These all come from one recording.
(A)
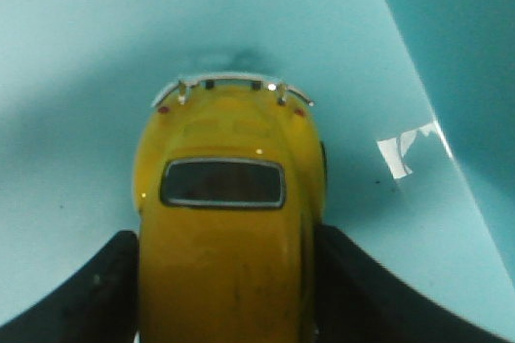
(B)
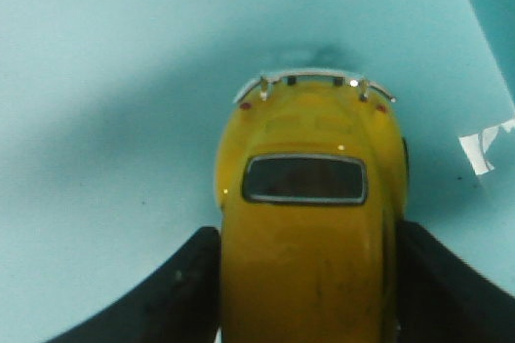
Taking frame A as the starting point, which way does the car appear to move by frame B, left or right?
right

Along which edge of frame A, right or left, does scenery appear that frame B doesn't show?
right

